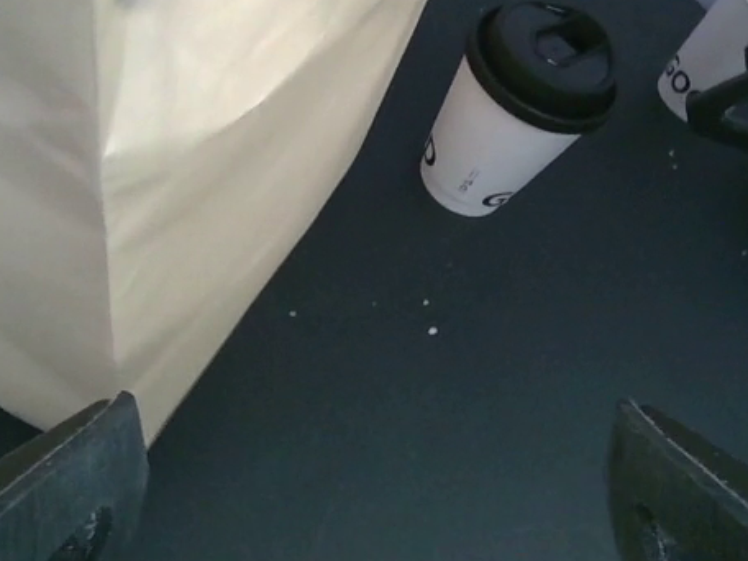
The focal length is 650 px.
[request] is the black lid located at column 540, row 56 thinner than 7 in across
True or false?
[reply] True
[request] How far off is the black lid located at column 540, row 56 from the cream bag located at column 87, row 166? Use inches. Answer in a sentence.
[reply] The estimated distance from the black lid located at column 540, row 56 to the cream bag located at column 87, row 166 is 10.8 in.
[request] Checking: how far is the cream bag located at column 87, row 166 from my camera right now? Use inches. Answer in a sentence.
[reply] The cream bag located at column 87, row 166 lies at roughly 3.7 in from the camera.
